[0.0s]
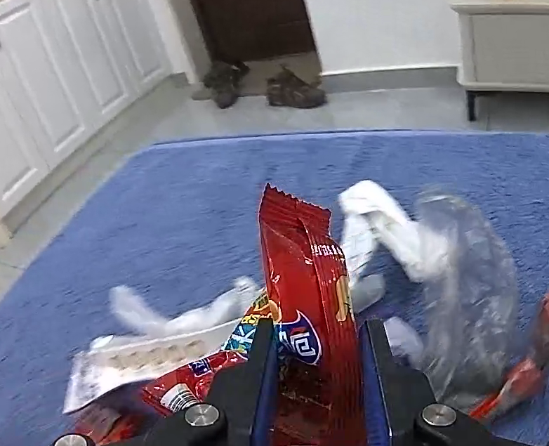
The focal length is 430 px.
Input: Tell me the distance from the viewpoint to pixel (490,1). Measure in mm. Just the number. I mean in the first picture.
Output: 1065
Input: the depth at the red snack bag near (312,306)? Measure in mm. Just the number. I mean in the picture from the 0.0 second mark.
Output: 101
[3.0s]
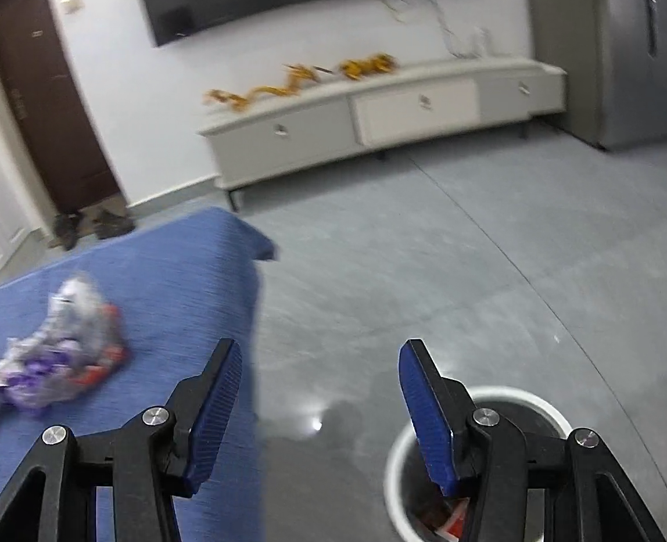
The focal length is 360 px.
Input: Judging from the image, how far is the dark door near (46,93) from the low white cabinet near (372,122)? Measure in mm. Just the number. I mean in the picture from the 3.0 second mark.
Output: 2287
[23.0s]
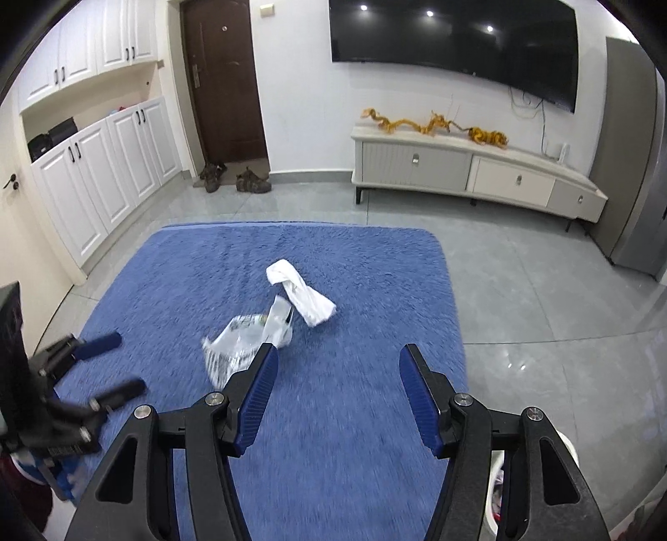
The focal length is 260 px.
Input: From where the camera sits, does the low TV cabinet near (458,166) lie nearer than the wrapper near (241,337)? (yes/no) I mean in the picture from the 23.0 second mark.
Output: no
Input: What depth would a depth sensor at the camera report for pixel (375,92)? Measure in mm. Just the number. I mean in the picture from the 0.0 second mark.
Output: 1711
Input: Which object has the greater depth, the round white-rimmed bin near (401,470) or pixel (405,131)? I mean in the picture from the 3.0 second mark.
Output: pixel (405,131)
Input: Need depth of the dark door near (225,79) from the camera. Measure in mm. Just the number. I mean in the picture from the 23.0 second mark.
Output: 1592
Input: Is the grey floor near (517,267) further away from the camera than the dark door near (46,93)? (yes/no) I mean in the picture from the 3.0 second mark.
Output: no
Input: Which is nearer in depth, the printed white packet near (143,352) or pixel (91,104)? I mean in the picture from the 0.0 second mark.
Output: printed white packet near (143,352)
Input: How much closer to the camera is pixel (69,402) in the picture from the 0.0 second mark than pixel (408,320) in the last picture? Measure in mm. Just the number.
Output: 62
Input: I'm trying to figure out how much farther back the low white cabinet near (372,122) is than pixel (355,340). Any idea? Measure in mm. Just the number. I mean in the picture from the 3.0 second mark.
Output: 555
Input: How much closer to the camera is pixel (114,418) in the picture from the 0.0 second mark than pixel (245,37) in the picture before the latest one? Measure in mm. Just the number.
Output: 1104
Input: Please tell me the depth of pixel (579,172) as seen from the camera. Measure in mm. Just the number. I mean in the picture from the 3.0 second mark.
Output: 1270
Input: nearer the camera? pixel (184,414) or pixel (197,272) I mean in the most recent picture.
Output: pixel (184,414)
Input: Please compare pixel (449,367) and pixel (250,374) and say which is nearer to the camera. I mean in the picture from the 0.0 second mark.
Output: pixel (250,374)
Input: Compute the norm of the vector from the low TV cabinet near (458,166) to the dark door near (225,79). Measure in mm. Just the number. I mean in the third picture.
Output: 2094
